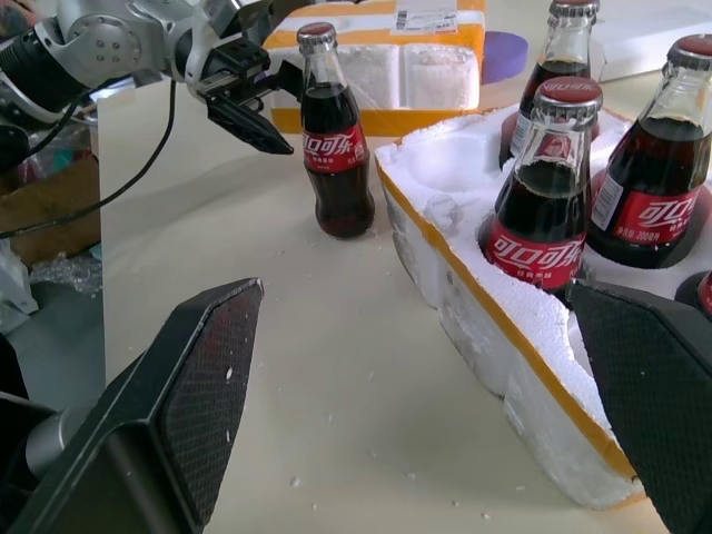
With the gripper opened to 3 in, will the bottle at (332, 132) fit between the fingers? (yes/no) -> yes
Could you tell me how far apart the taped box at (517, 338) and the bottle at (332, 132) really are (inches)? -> 7.9 in
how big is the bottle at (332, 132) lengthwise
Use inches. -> 6.8 in
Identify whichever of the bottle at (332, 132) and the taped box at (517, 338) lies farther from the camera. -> the bottle
